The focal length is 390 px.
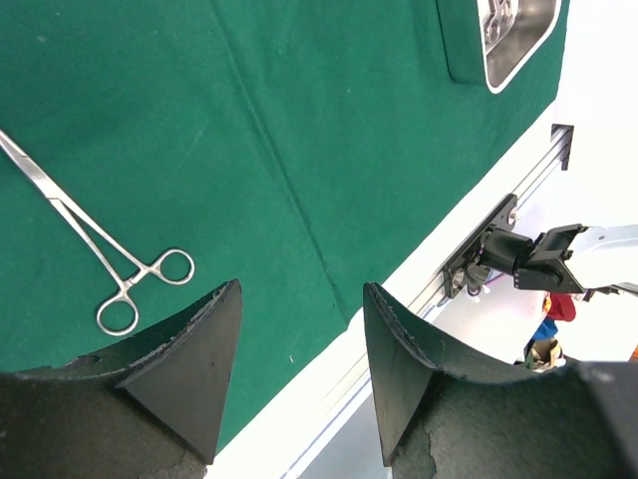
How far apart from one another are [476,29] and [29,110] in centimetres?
34.9

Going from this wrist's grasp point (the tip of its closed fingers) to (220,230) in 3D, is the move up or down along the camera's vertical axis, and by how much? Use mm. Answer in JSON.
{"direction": "up", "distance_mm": 27}

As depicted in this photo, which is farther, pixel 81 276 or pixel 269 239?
pixel 269 239

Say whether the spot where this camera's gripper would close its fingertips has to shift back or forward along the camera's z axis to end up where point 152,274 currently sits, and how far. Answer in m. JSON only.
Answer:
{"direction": "forward", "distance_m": 0.107}

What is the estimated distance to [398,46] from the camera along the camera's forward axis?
0.34 metres

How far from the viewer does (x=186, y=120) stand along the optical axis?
23.8cm

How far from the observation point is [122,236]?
0.771 feet

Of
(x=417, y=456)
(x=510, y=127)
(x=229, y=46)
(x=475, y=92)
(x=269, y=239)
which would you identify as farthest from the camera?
(x=510, y=127)

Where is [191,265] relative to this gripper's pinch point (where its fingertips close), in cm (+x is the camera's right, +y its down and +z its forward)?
(-8.2, -0.2, 12.3)

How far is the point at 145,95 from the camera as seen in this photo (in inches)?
8.58

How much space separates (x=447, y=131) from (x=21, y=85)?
384 millimetres

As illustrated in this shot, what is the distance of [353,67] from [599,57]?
1.729 ft

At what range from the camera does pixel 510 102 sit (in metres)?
0.52

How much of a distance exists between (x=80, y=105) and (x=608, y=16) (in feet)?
2.33

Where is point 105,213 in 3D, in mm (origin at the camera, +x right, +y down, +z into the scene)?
(-122, -18, 224)

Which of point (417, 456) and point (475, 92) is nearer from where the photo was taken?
point (417, 456)

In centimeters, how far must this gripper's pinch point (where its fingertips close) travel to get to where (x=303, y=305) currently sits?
22.1

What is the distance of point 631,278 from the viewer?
0.44m

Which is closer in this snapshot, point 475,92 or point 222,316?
point 222,316

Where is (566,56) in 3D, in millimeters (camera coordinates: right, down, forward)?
(408, -306, 633)

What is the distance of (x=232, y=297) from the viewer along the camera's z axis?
0.13 metres

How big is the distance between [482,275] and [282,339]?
1.250 feet

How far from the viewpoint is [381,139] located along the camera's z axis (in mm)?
365

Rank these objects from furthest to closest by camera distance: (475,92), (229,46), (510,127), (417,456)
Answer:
(510,127), (475,92), (229,46), (417,456)

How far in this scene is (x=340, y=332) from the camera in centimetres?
41.9

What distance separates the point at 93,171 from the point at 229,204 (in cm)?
9.0

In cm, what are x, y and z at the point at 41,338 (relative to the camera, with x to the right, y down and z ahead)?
(-15.9, 5.4, 22.3)
